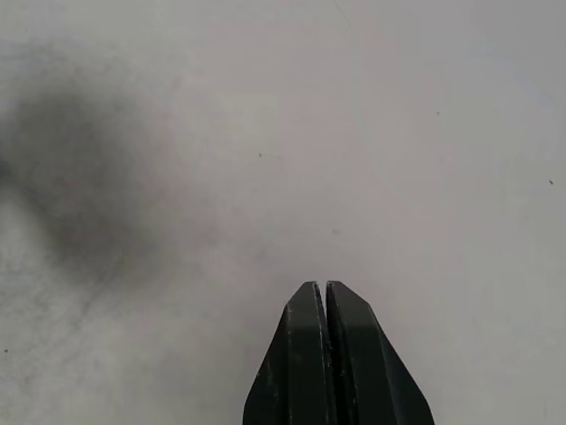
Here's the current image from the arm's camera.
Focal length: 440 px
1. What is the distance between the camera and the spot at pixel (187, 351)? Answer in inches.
5.6 in
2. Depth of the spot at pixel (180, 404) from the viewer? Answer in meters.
0.135 m
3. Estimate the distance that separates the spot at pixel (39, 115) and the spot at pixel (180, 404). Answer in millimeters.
113 mm
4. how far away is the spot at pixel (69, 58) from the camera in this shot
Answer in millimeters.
173 mm
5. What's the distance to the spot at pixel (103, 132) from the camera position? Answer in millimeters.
166 mm
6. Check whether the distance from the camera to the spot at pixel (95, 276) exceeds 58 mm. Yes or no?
yes
